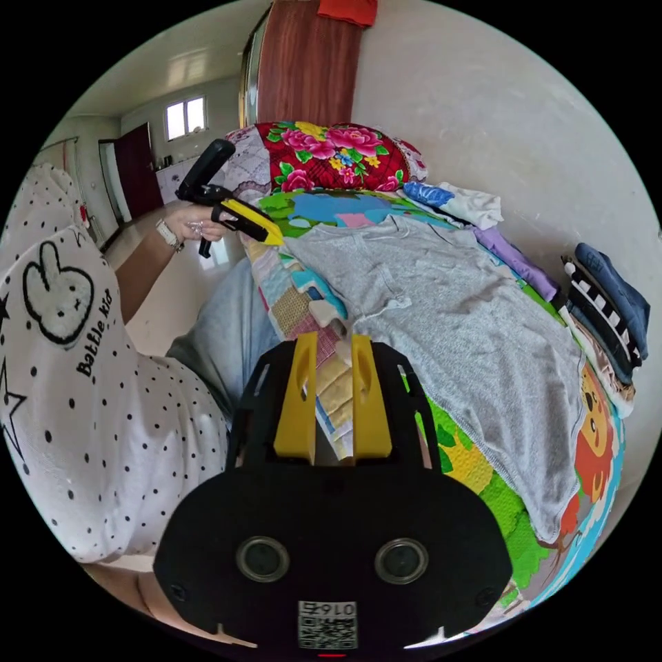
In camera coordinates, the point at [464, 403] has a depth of 20.0 centimetres.
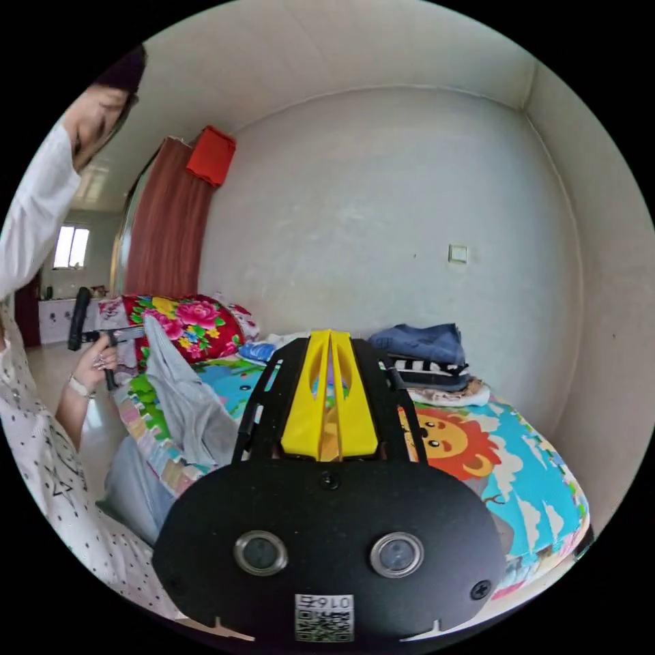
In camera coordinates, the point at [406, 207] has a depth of 108.0 centimetres.
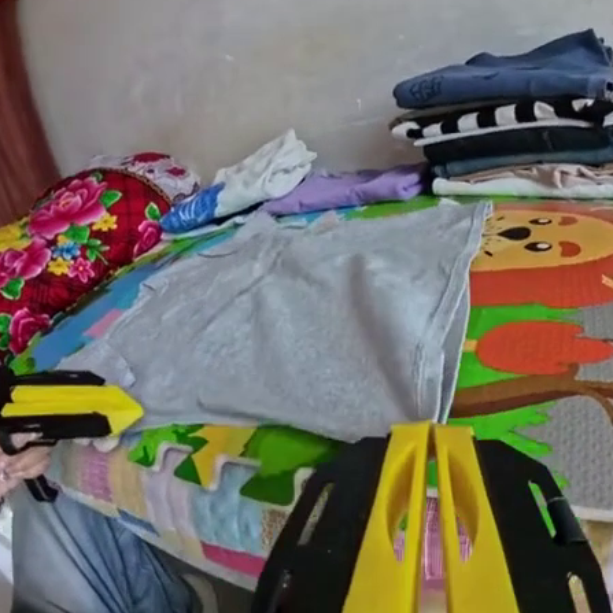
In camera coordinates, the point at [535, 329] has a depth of 30.7 centimetres.
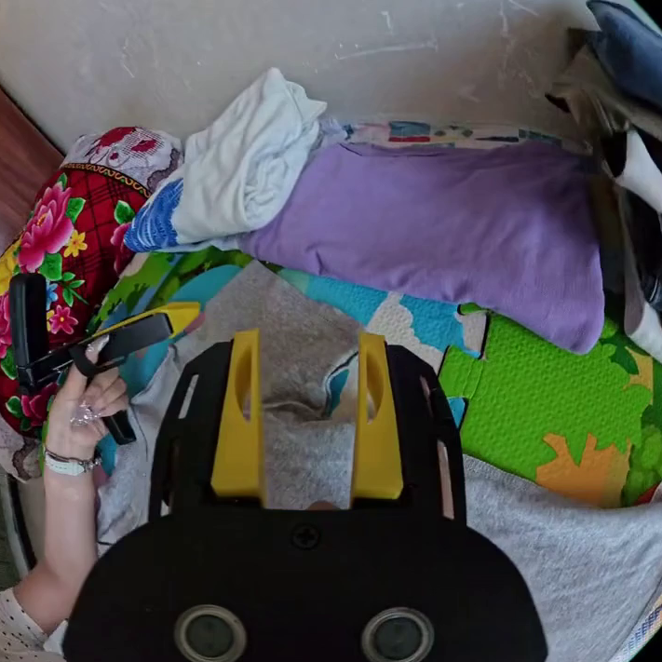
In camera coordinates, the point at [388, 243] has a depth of 27.3 centimetres.
